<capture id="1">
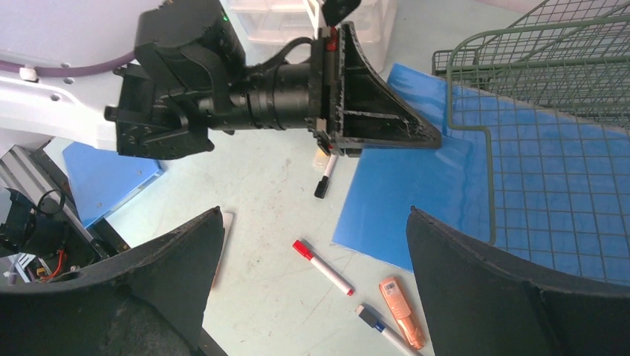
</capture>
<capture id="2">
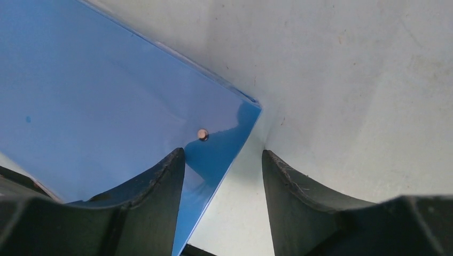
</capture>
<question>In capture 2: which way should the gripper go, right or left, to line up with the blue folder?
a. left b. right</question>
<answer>a</answer>
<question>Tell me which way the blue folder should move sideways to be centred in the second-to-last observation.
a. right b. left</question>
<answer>b</answer>
